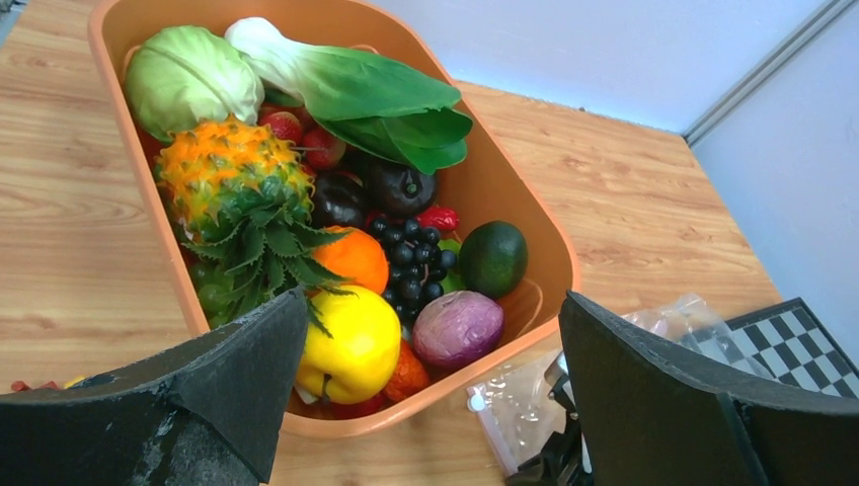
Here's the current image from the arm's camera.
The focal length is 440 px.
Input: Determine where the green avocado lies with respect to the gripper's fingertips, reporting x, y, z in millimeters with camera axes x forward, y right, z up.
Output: [200, 46, 13]
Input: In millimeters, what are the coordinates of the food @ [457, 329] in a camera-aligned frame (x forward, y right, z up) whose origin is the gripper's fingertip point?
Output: [172, 16, -43]
